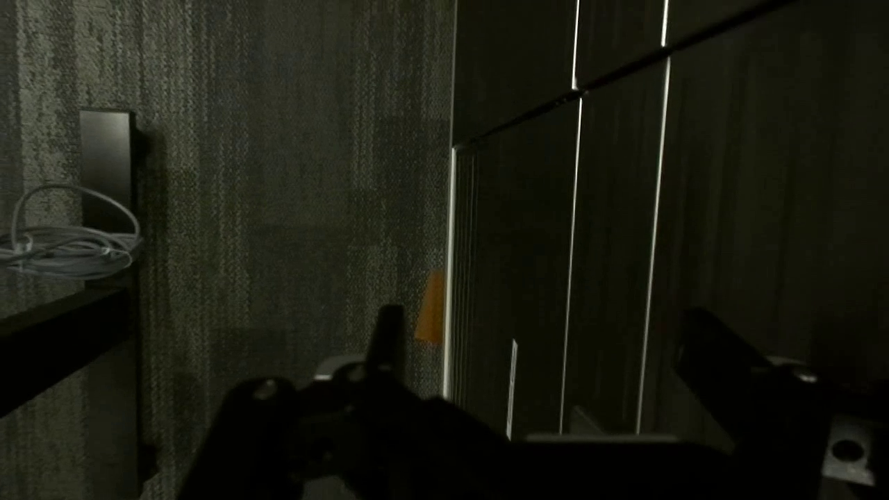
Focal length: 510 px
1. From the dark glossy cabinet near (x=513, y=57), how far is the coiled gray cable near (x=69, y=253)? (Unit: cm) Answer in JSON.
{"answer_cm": 46.2}
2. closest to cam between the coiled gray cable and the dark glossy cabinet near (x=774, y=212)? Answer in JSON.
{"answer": "dark glossy cabinet"}
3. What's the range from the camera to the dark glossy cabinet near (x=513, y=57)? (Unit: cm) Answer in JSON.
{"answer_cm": 46.4}
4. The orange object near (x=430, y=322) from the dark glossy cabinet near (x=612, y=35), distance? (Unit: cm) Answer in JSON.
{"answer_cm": 72.9}
